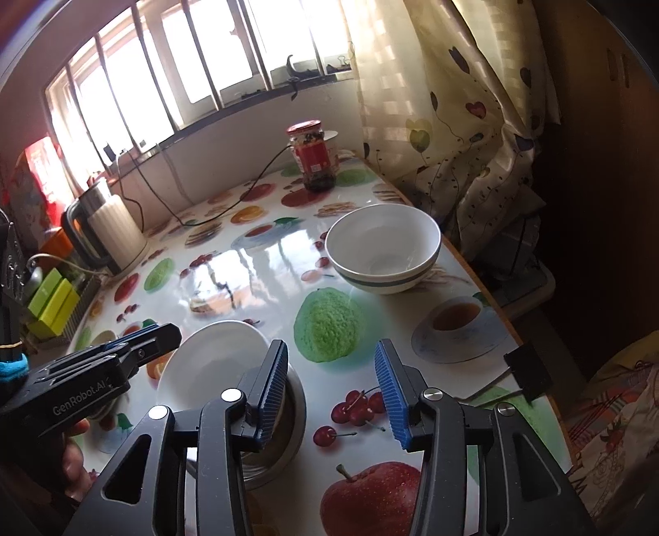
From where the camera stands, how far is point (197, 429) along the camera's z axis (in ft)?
0.20

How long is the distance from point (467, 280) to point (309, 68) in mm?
663

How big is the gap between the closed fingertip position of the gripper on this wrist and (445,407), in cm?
7.2

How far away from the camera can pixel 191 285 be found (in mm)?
360

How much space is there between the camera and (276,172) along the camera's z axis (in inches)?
24.96

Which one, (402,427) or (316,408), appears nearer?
(402,427)

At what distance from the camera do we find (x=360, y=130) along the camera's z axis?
1.980 feet

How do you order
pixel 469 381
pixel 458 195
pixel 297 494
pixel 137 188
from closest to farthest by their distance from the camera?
pixel 297 494 → pixel 469 381 → pixel 458 195 → pixel 137 188

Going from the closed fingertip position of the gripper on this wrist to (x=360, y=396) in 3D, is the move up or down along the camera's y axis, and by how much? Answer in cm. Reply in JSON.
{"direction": "down", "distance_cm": 6.0}

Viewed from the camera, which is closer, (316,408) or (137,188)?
(316,408)

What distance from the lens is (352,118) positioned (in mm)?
579

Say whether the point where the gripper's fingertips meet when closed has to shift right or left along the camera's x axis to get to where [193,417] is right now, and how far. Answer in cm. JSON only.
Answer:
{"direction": "left", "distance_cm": 4.7}

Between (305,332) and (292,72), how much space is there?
0.67m

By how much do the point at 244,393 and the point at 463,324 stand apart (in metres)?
0.20

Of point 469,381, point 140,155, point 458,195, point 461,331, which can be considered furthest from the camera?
point 140,155

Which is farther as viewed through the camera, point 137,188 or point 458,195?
point 137,188

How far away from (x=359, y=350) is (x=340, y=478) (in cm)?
11.5

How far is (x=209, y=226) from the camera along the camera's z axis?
49.8cm

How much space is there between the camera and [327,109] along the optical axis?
0.56 m

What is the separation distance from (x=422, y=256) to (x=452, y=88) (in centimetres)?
47.7

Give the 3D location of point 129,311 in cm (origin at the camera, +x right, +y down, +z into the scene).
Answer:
(-37.3, 6.1, 36.1)

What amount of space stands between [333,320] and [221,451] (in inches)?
8.04

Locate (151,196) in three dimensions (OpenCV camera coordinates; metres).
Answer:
(-0.535, -0.251, 0.593)

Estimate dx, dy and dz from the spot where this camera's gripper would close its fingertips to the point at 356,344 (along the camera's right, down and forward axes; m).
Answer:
(0.025, 0.024, 0.097)

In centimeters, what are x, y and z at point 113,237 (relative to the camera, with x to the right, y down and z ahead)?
(-50.0, -9.8, 42.2)

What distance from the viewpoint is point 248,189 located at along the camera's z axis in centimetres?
59.6

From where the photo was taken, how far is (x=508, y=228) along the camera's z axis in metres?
0.51
